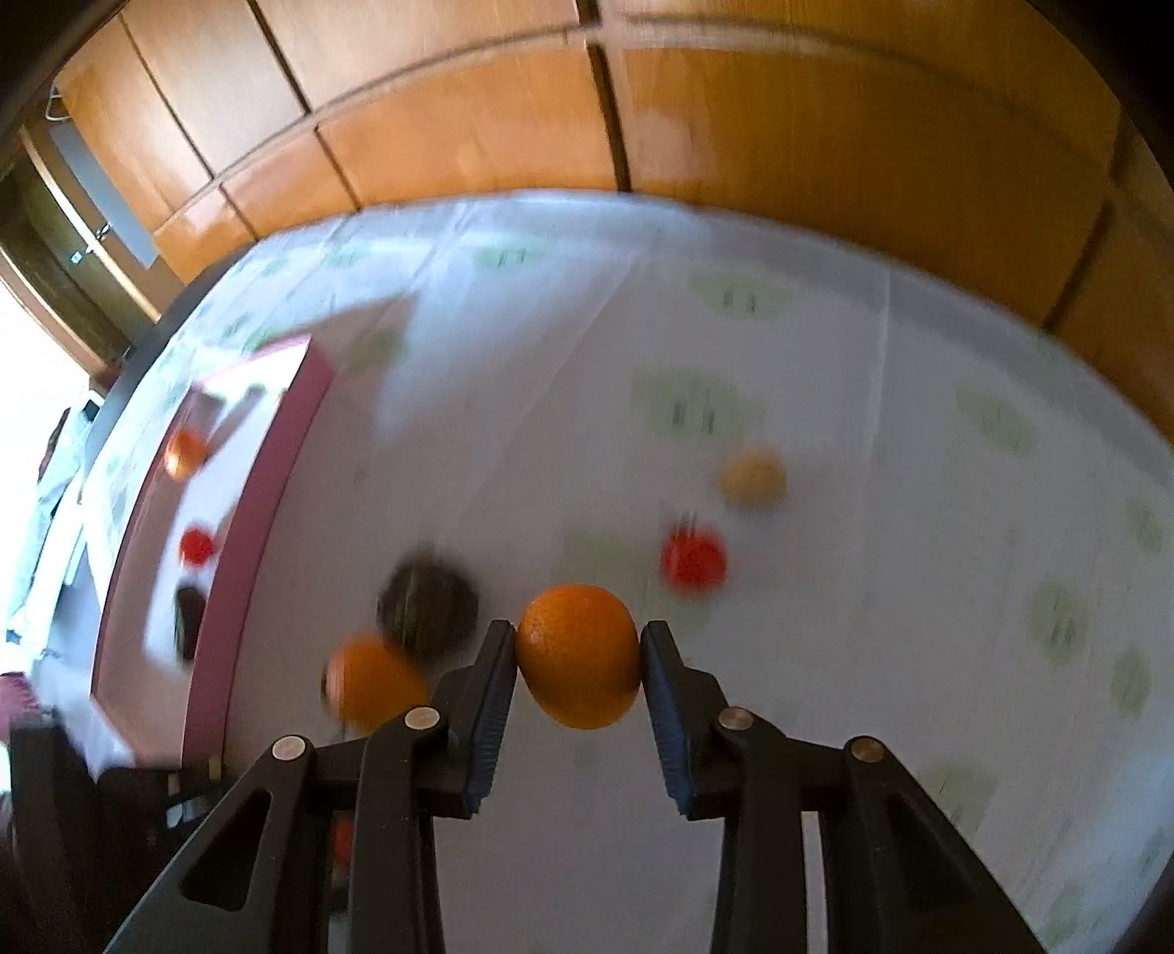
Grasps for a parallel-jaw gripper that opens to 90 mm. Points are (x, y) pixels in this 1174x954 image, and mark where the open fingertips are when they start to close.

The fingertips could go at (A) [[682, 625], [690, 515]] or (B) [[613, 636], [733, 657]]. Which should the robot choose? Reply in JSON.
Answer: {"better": "A", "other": "misses"}

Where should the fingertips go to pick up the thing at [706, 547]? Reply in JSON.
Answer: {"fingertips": [[635, 556], [748, 580]]}

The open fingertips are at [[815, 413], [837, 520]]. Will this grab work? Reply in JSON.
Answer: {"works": false, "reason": "misses"}

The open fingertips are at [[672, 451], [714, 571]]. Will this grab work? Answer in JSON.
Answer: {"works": false, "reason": "misses"}

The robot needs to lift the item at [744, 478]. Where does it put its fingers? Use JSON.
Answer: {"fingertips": [[743, 448], [756, 534]]}

